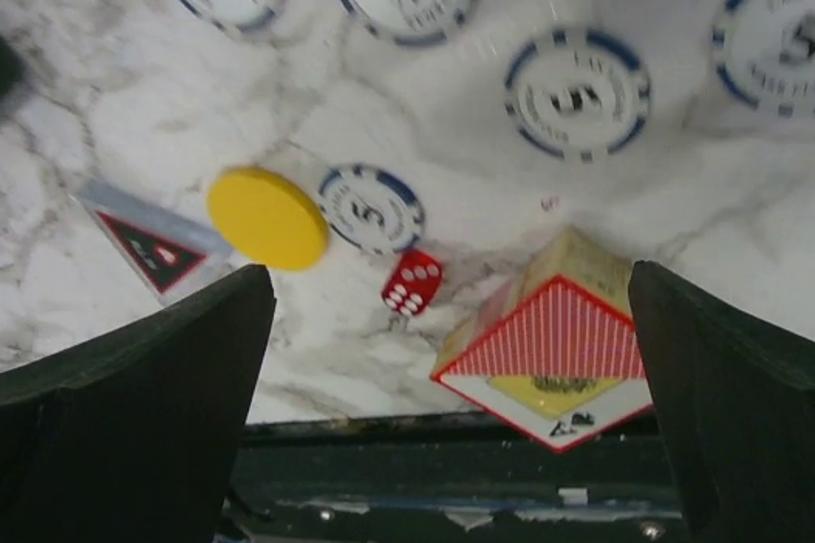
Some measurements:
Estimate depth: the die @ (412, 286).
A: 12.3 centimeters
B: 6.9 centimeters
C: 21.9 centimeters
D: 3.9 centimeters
C: 21.9 centimeters
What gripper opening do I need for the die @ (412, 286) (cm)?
1.7 centimeters
